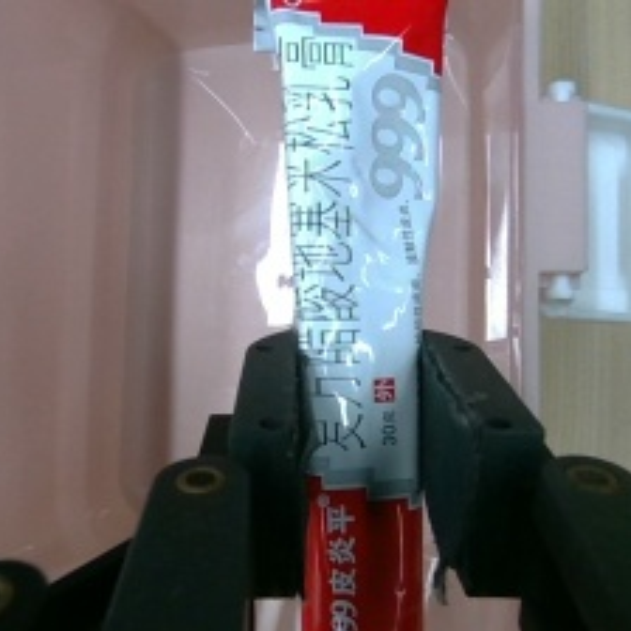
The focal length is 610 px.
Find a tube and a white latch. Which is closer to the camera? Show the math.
Tube: pixel (356, 49), depth ~ 8.4 cm
White latch: pixel (609, 294), depth ~ 12.9 cm
Comparison: 8.4 < 12.9
Closer to the camera: tube
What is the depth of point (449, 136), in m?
0.243
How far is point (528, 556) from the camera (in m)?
0.073
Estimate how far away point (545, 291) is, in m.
0.115
